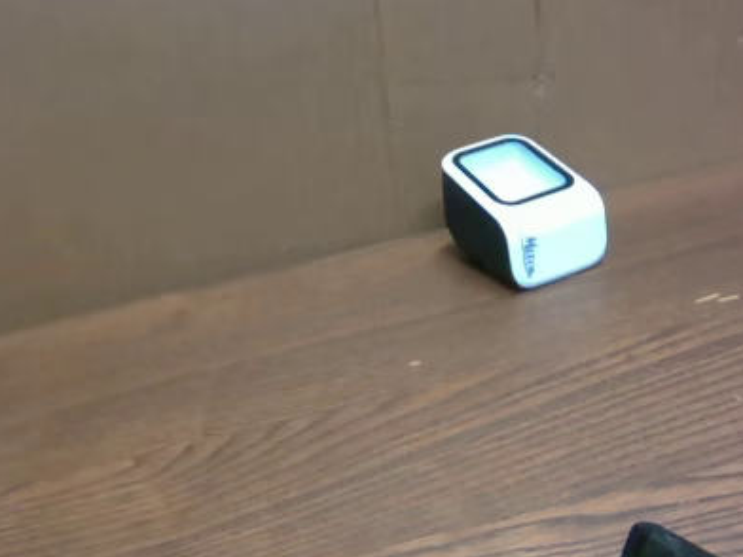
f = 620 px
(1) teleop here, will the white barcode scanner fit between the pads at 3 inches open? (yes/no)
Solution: no
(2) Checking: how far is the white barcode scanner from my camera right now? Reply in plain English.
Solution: I'd say 19 inches.
